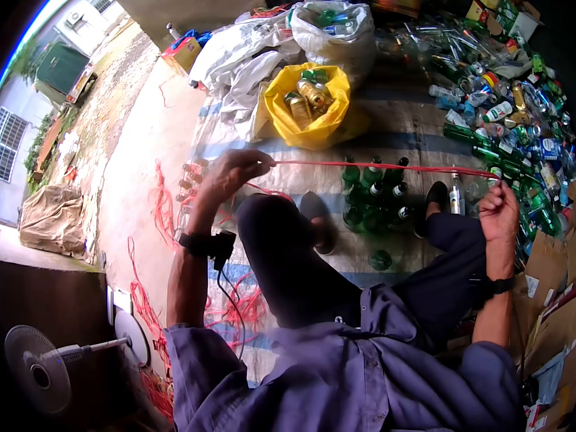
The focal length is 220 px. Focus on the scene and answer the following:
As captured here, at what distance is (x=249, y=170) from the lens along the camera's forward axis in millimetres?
361

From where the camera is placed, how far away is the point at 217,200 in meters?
0.349

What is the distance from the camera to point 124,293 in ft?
3.678

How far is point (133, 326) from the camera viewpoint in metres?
1.038

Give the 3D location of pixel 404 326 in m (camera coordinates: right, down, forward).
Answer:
(0.228, 0.225, 0.361)

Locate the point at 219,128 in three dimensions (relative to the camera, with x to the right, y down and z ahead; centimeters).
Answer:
(-39.3, -48.3, 113.9)

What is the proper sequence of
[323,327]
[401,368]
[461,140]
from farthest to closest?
[461,140] > [323,327] > [401,368]

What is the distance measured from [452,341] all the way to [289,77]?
1.221 meters

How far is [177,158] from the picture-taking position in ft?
3.905

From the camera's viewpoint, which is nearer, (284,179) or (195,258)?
(195,258)

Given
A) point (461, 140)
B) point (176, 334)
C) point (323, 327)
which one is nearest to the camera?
point (176, 334)

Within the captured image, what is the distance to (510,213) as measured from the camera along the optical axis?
0.758 feet

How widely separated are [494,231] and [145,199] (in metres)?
1.604

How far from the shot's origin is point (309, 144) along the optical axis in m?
0.787

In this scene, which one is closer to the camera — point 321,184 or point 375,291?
point 375,291

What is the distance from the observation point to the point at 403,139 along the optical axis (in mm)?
853

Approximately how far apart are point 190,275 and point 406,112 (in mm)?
1068

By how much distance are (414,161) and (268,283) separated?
787 mm

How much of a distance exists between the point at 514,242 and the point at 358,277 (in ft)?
2.022

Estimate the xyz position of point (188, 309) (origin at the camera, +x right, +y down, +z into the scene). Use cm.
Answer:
(-16.4, 14.8, 31.2)

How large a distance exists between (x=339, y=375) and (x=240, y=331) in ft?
2.429

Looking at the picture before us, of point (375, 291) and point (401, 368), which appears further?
point (375, 291)

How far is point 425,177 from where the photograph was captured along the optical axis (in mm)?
802
